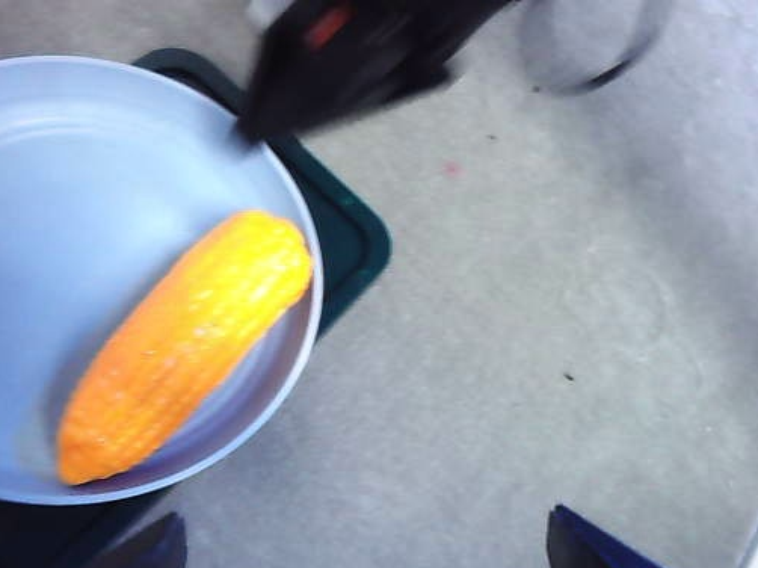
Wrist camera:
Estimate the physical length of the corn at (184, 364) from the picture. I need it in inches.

5.5 in

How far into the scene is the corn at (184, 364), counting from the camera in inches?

10.5 in

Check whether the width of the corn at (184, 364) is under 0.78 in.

Nope

